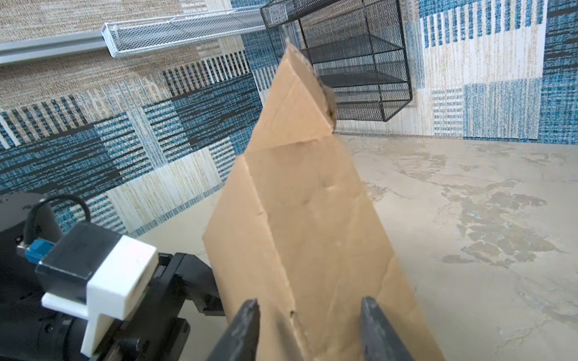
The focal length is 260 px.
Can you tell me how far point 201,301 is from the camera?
0.246 m

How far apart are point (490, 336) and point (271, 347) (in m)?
0.229

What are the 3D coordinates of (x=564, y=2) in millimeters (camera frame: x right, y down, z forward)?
(438, -266, 372)

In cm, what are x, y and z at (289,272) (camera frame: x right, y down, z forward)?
(0.1, 3.0, 9.4)

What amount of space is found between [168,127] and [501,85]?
760 millimetres

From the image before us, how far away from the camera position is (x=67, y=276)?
142 millimetres

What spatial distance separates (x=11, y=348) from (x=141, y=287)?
146 mm

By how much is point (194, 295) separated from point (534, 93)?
2.052ft

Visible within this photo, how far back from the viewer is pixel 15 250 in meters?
0.195

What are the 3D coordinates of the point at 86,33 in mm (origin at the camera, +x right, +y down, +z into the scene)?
(-407, -280, 553)

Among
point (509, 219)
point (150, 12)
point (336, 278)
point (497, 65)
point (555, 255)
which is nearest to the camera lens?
point (336, 278)

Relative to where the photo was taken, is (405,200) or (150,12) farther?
(150,12)

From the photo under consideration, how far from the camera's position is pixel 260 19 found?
75.8 centimetres

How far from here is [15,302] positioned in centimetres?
20.6

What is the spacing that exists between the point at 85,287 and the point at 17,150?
597mm

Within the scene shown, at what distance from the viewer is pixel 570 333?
0.673ft

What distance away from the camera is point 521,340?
0.213 m

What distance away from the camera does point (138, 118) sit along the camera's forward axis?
0.657 meters

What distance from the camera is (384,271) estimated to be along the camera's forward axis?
0.342 ft

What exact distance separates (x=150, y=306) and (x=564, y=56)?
661 mm

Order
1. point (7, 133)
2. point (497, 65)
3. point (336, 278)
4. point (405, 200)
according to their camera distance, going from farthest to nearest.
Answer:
point (7, 133) → point (497, 65) → point (405, 200) → point (336, 278)

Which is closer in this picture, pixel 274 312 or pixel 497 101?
pixel 274 312

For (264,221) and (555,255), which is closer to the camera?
(264,221)
